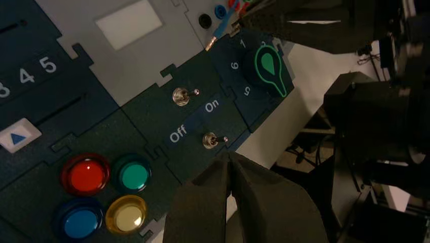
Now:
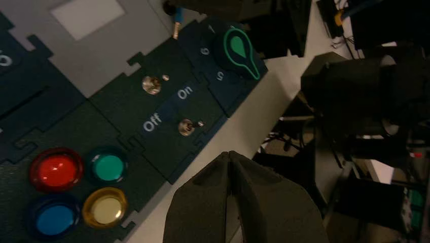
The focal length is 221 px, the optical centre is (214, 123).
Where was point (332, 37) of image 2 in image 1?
[359, 54]
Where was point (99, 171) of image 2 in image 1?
[125, 178]
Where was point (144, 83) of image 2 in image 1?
[174, 94]
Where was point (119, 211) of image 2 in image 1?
[139, 220]
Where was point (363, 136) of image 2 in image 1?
[385, 161]
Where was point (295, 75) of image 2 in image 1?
[318, 92]
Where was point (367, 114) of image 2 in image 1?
[394, 140]
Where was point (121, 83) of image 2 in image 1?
[152, 93]
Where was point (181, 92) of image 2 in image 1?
[208, 105]
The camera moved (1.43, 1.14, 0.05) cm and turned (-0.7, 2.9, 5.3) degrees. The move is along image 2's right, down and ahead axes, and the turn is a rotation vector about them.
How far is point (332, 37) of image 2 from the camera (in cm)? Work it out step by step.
Same point in image 1: (359, 54)
Lens distortion: small
Without the rotation = (359, 54) rotated by (0.7, -2.9, -5.3) degrees = (337, 41)
Shift in x = 337 - 332 = 5 px, too small to triangulate
Depth by eye: about 58.6 cm
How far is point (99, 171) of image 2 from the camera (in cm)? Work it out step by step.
Same point in image 1: (125, 178)
Lens distortion: small
Without the rotation = (125, 178) rotated by (0.7, -2.9, -5.3) degrees = (118, 185)
Shift in x = 118 - 99 = 19 px
Pixels from centre = 118 - 214 = -96 px
Depth = (focal length * move right - pixels from centre * move ahead) / shift = (221 * 1.43 - (-96) * 0.05) / 19 = (316.03 - (-4.8)) / 19 = 320.83 / 19 = 16.9 cm
